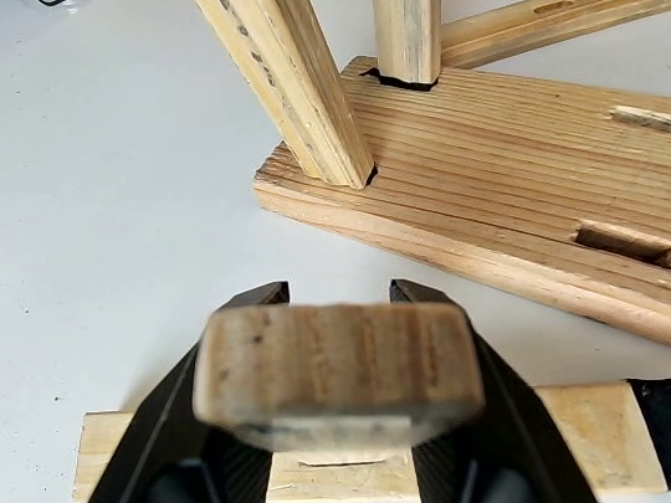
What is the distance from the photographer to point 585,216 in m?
0.158

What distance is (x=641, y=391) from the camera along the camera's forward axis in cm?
12.7

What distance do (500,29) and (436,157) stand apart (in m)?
0.134

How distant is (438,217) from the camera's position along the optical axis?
170 millimetres

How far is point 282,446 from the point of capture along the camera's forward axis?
6.6 cm

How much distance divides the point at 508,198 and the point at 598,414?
0.090 m

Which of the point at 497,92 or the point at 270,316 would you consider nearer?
the point at 270,316

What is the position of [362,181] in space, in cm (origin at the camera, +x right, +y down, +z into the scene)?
(1.3, -3.4, 18.7)

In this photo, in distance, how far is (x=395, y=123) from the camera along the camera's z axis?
0.707 feet

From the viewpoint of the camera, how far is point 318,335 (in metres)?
0.058

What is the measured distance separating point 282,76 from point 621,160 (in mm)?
152

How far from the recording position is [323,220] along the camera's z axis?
20.3 centimetres

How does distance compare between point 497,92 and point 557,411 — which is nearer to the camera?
point 557,411

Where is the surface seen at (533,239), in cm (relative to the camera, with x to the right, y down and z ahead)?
(8.0, -0.5, 15.5)

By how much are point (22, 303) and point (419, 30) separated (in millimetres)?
268

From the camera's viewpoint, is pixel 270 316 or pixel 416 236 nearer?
pixel 270 316

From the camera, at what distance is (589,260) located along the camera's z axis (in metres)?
0.146
